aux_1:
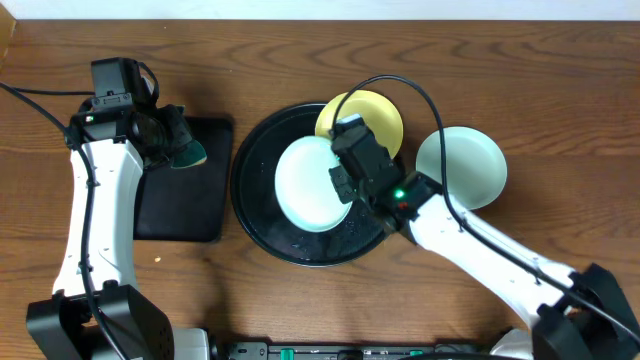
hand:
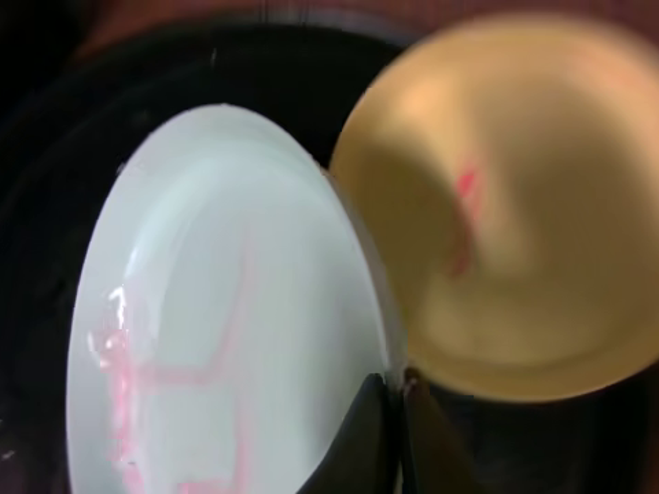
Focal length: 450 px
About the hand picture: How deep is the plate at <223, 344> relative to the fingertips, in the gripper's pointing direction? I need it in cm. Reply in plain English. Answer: The axial distance from the jaws to the plate at <223, 344> is 2.7 cm.
